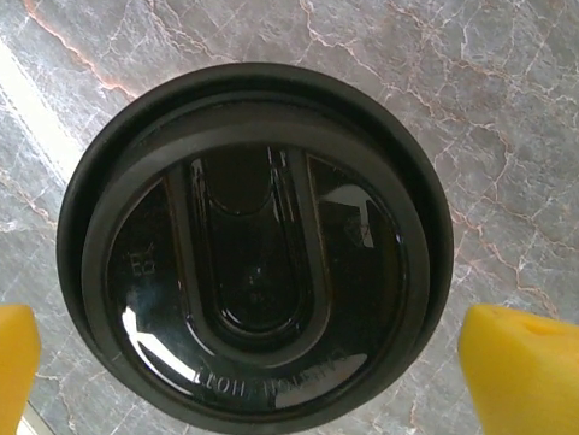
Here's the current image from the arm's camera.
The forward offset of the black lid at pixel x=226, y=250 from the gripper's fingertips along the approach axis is 1.1 centimeters.
